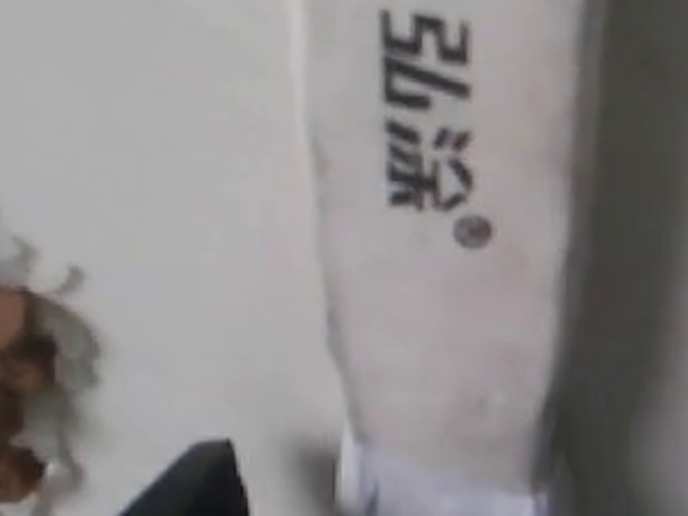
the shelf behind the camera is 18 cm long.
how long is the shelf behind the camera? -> the shelf is 18 cm long.
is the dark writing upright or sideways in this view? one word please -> sideways
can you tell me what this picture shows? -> it's a blurry close-up of a long whitish object with dark printed characters on a pale surface, with some brown bits at the left edge and a dark tip at the bottom.
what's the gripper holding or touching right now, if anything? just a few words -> nothing that i can see
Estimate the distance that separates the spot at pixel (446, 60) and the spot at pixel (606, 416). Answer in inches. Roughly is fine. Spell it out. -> two inches
